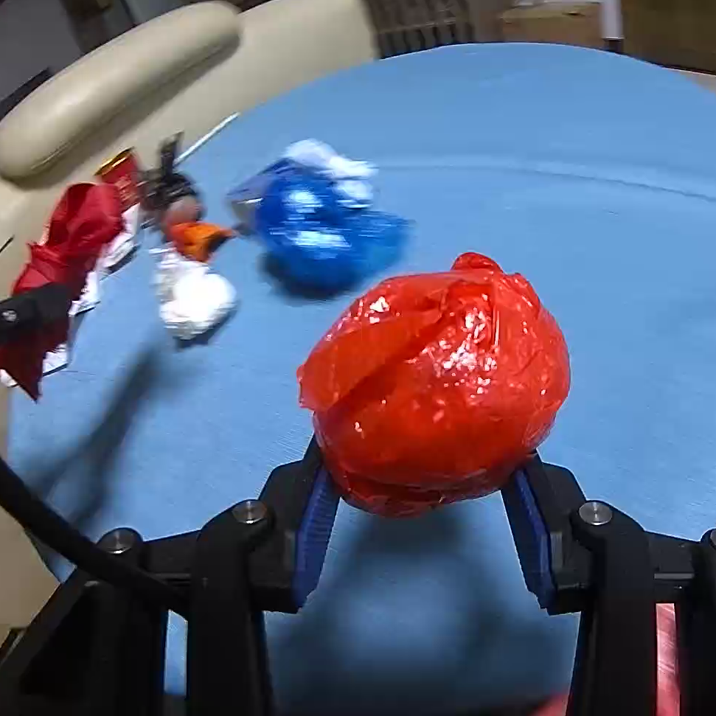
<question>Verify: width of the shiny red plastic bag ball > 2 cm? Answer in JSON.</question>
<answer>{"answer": true}</answer>
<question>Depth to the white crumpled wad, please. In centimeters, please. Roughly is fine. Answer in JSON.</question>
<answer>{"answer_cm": 29}</answer>
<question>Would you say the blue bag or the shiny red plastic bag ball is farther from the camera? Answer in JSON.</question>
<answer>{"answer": "blue bag"}</answer>
